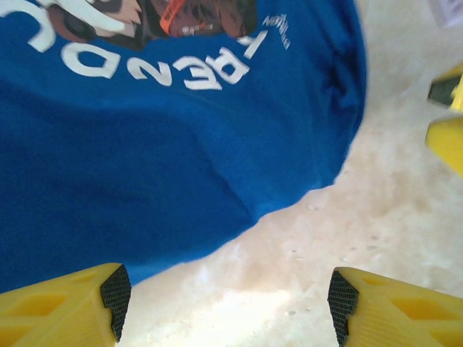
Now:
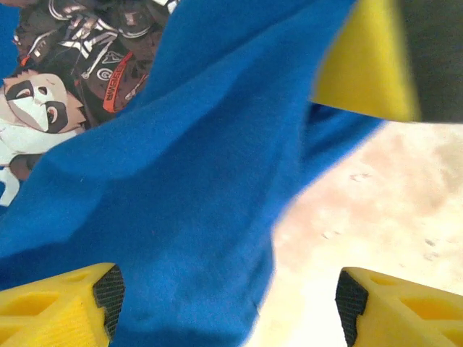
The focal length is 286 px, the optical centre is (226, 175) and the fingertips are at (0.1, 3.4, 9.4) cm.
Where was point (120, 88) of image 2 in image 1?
[178, 16]
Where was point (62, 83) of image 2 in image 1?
out of view
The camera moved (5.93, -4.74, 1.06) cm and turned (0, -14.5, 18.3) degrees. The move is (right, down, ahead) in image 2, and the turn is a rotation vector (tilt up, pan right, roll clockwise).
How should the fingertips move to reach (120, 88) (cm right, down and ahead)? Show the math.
Same point in image 1: (178, 16)
Lens distortion: small
Corrected for the turn = (178, 16) rotated by (0, 14.5, -18.3) degrees = (204, 32)
Parallax in x = 204 - 120 = 84 px
Pixels from centre = 204 - 226 = -22 px
Depth = (focal length × move right - pixels from centre × move ahead) / parallax = (286 × 5.93 - (-22) × 1.06) / 84 = (1695.98 - (-23.32)) / 84 = 1719.3 / 84 = 20.5 cm
Right of the camera = (x - centre x) × depth / focal length = (120 - 226) × 20.5 / 286 = -7.6 cm
Down from the camera = (y - centre y) × depth / focal length = (88 - 175) × 20.5 / 286 = -6.2 cm
From the fingertips = (right, down, depth) - fingertips = (-7.6, -6.2, 20.5) - (0.1, 3.4, 9.4) = (-7.7, -9.6, 11.1) cm
Is that point where the fingertips would close? no
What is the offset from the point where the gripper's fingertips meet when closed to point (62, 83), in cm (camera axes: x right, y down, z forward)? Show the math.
Same point in image 1: out of view, so can't triangulate
Estimated depth ≈ 20.5 cm
Right of the camera ≈ -11.9 cm
Down from the camera ≈ -6.7 cm
From the fingertips = (right, down, depth) - fingertips = (-11.9, -6.7, 20.5) - (0.1, 3.4, 9.4) = (-12.0, -10.1, 11.1) cm
Is that point where the fingertips would close? no
